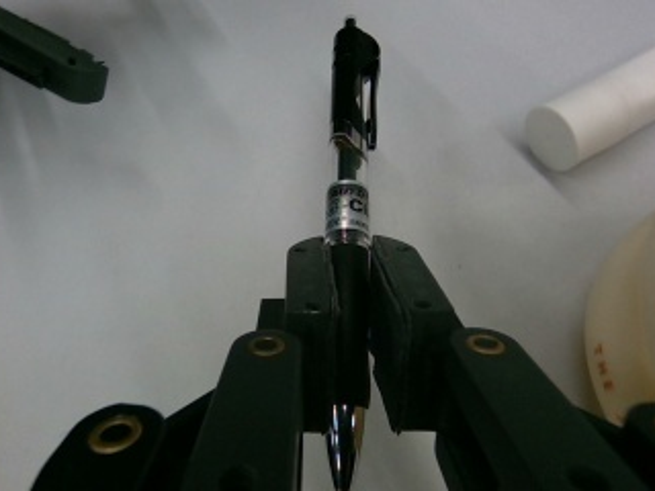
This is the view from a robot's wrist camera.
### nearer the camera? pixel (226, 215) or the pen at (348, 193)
the pen at (348, 193)

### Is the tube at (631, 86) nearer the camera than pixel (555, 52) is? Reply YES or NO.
YES

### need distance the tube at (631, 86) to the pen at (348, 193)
about 11.7 centimeters

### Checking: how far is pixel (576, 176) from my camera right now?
about 16.5 centimeters

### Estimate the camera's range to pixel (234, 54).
about 22.4 centimeters

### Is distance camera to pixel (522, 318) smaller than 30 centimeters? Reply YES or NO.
YES

